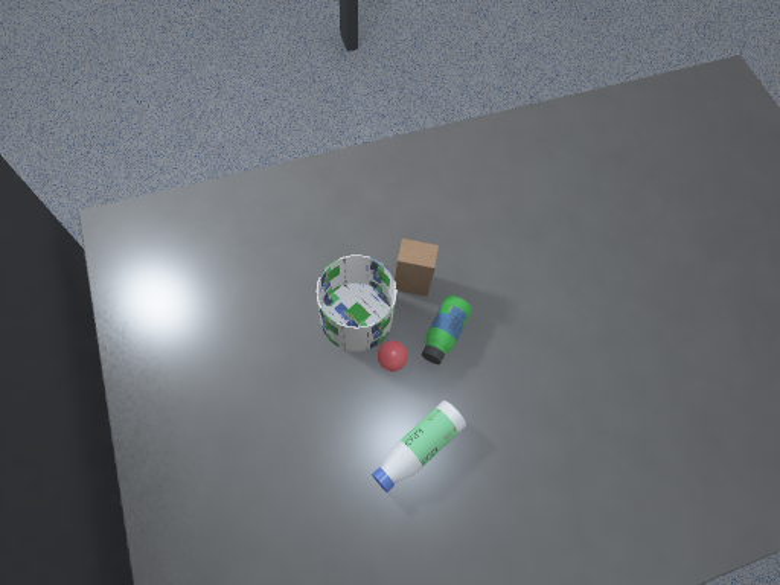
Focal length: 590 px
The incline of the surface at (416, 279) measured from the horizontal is 90°.
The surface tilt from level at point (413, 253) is 0°.
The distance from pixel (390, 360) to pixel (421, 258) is 14 centimeters.
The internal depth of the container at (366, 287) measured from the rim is 9 centimeters.
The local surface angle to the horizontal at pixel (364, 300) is 0°.
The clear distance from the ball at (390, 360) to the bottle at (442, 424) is 7 centimeters.
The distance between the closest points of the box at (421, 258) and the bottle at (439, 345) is 3 centimeters.
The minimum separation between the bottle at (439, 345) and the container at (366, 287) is 5 centimeters.
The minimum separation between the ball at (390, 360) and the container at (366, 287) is 1 centimeter.
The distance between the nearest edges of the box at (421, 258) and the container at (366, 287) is 2 centimeters.
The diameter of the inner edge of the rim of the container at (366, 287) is 10 centimeters.
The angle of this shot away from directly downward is 24°.
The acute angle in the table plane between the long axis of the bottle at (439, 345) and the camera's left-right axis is 63°.
